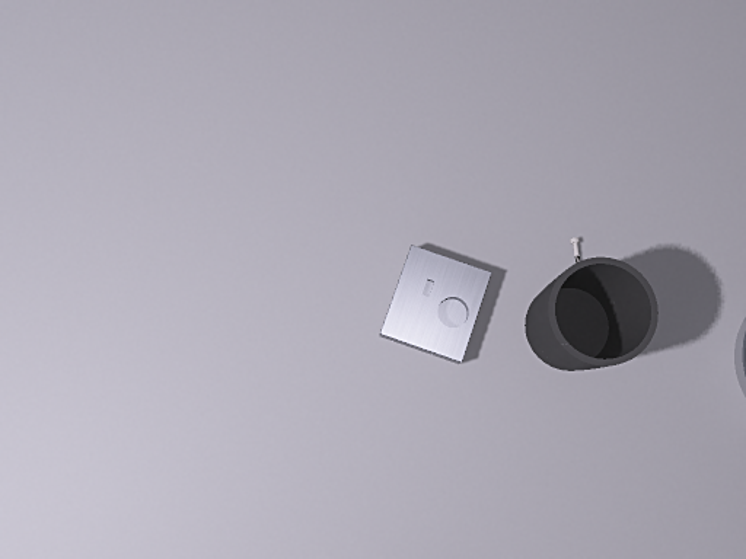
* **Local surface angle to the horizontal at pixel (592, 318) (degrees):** 0
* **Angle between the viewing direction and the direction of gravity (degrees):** 9
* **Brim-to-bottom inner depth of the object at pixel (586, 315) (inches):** 4
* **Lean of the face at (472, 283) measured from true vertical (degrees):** 90
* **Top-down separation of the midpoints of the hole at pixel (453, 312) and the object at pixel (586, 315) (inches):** 4
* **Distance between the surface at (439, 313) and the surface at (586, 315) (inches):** 5
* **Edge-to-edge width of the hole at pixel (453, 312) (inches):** 1
